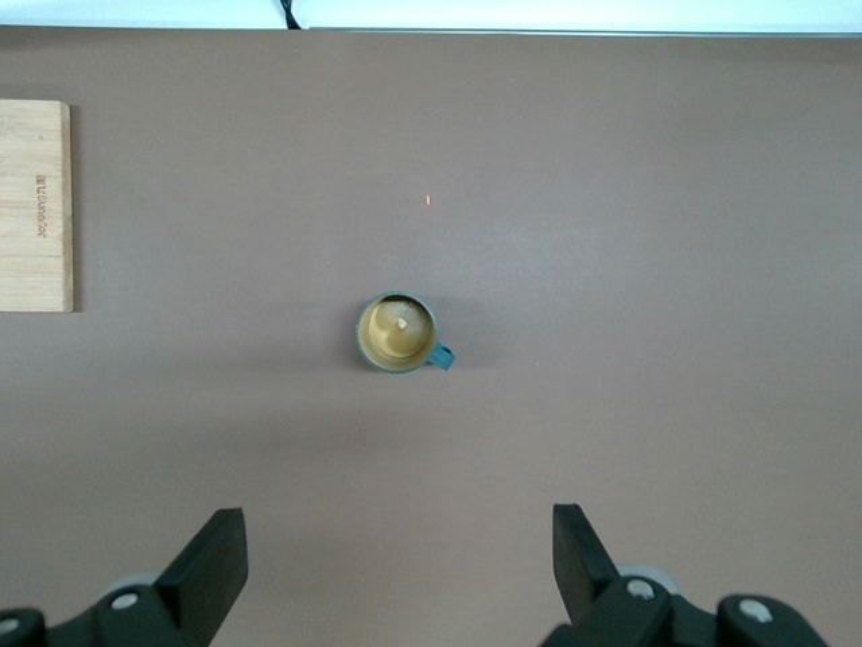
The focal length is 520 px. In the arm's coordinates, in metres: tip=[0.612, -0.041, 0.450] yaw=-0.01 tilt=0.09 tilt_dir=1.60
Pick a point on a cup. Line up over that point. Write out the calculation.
Cup: pixel (398, 333)
Spot straight below the gripper: (423, 365)
Gap right in the picture: about -0.027 m
Gap up in the picture: about 0.039 m
Picture right, in the arm's axes = (cos(yaw), sin(yaw)) = (cos(-0.01), sin(-0.01)) = (1.000, -0.010)
Picture up, in the arm's axes = (-sin(yaw), cos(yaw)) = (0.010, 1.000)
Move = gap right * picture right + gap up * picture up = -0.027 * (1.000, -0.010) + 0.039 * (0.010, 1.000) = (-0.027, 0.039) m
Target = tip + move = (0.612, -0.041) + (-0.027, 0.039) = (0.585, -0.002) m
Length of the move = sqrt((-0.027)^2 + 0.039^2) = 0.047 m
Lined up to begin with (within 0.02 m)? 0.047 >= 0.02, so no
